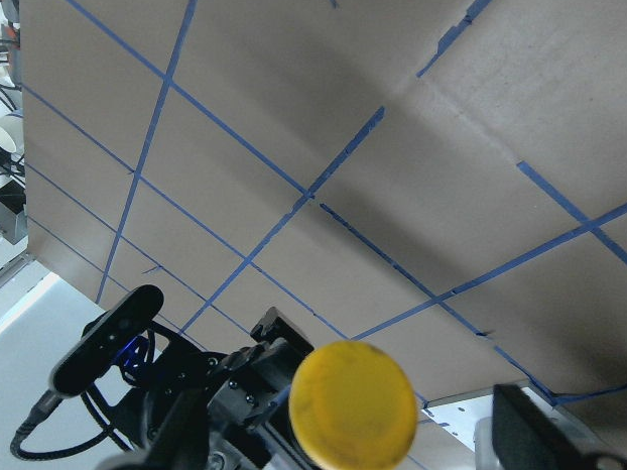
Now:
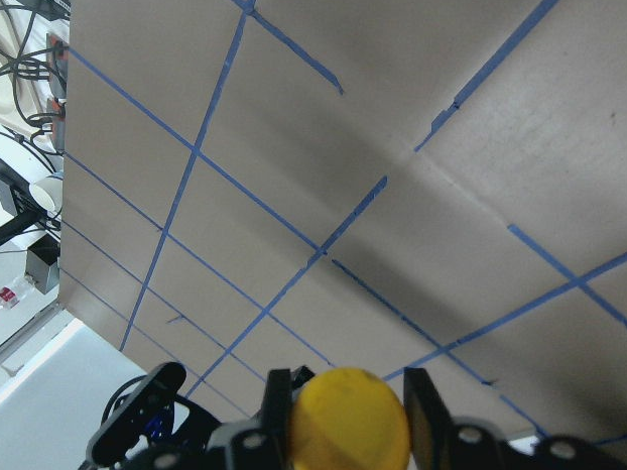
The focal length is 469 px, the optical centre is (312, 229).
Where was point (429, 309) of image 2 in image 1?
[424, 257]
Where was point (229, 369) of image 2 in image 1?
[210, 321]
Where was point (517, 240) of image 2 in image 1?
[527, 180]
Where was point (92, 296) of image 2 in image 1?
[63, 246]
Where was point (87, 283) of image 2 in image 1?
[57, 233]
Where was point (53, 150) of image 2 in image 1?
[12, 84]
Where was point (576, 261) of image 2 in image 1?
[590, 203]
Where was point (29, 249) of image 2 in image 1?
out of view
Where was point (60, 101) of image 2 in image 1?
[16, 26]
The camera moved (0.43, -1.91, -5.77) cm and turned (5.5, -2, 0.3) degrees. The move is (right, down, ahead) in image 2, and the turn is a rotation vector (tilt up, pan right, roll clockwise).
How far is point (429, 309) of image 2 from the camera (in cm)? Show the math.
Match in image 1: (424, 257)
Lens distortion: small
Without the rotation = (424, 257) rotated by (-5.5, 2, -0.3) degrees = (443, 302)
Disparity in x = 443 - 429 = 14 px
Pixels from centre = 443 - 312 = 131 px
Depth = (focal length * move right - pixels from centre * move ahead) / disparity = (469 * 0.43 - 131 * (-5.77)) / 14 = (201.67 - (-755.87)) / 14 = 957.54 / 14 = 68.4 cm
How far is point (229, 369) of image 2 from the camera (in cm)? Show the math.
Match in image 1: (210, 321)
Lens distortion: small
Without the rotation = (210, 321) rotated by (-5.5, 2, -0.3) degrees = (225, 368)
Disparity in x = 225 - 229 = -4 px, too small to triangulate
Estimated depth: about 112.8 cm
